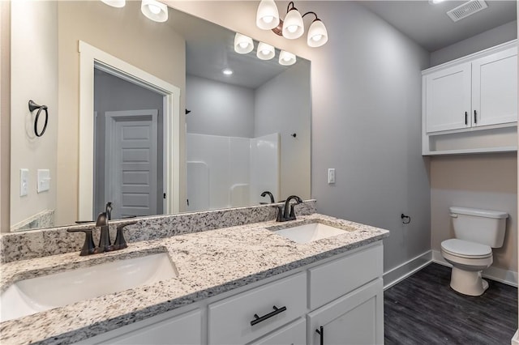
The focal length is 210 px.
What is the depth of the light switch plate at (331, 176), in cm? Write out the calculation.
Opposite edges: (331, 168), (331, 184)
True size: about 12.7 cm
Apparent size = 184 - 168 = 16 px
Depth = focal length * true size / apparent size = 210 * 12.7 / 16 = 166.7 cm
